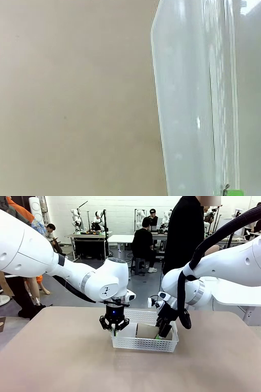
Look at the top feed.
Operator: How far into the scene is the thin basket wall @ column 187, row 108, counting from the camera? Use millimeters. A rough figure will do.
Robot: Roughly 94 mm.
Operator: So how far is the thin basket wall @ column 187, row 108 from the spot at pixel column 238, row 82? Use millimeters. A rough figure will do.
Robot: Roughly 86 mm.
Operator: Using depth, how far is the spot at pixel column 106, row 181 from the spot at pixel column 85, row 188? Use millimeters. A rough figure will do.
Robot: Roughly 16 mm.
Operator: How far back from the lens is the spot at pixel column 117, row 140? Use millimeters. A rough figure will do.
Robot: Roughly 204 mm.
